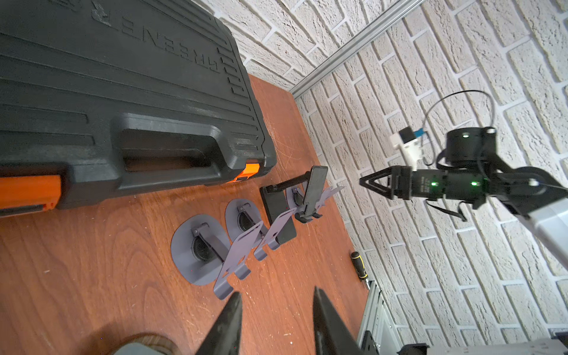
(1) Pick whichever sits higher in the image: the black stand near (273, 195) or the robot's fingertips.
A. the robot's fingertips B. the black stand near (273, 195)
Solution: B
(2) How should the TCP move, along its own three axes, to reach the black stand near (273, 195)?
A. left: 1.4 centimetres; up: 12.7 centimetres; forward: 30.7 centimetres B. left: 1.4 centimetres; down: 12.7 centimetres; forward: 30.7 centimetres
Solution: B
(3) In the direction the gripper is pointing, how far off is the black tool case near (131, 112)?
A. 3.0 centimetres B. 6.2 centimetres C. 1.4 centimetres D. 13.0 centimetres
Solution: D
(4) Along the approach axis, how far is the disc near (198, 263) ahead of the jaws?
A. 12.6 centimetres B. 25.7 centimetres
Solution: A
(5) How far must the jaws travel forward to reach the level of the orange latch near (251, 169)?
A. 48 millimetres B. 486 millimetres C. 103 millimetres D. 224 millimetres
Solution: D
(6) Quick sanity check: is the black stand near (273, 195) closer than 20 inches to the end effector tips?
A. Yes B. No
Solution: A
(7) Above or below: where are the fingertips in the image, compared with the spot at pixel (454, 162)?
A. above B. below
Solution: B
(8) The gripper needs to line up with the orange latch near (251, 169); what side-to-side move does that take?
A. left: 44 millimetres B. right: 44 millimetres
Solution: A
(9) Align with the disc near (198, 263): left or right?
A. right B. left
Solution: B
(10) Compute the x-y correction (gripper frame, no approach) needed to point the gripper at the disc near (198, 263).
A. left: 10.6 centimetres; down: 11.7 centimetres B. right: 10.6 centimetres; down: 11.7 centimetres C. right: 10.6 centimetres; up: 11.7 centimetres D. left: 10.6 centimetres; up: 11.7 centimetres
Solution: A
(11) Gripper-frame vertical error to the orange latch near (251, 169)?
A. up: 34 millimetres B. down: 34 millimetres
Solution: B
